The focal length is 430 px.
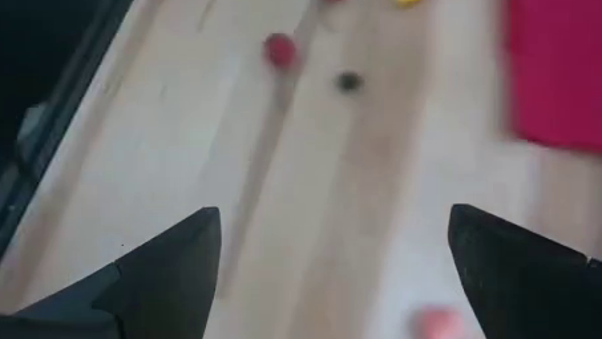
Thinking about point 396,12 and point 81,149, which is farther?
point 396,12

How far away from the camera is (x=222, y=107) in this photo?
1.007ft

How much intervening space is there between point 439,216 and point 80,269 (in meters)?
0.236

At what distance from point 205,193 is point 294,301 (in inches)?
3.58

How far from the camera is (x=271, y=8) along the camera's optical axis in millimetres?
331

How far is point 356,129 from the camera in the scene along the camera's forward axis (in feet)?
1.011

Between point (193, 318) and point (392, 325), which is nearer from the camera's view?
point (193, 318)

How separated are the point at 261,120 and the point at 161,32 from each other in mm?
104

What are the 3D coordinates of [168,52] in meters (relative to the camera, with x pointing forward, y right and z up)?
(0.316, -0.099, 0.087)

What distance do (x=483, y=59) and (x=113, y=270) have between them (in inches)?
12.82

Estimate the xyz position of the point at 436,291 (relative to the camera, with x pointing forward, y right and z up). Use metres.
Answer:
(0.282, 0.087, -0.078)

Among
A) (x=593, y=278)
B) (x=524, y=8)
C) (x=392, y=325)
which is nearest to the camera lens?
(x=593, y=278)

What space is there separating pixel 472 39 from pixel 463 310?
0.661 ft

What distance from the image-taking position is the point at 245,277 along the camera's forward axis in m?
0.278

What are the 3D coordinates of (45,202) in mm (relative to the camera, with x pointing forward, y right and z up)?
(282, -168, -22)

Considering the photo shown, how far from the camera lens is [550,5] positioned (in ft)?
1.071

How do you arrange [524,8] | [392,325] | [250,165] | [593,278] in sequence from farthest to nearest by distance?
1. [524,8]
2. [250,165]
3. [392,325]
4. [593,278]

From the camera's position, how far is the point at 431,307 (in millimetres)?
279

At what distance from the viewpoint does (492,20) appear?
0.339 metres

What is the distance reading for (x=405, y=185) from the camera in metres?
0.299

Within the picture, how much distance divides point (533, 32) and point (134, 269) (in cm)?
34.3

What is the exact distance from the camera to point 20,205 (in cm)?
27.9

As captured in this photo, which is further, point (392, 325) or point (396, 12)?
point (396, 12)
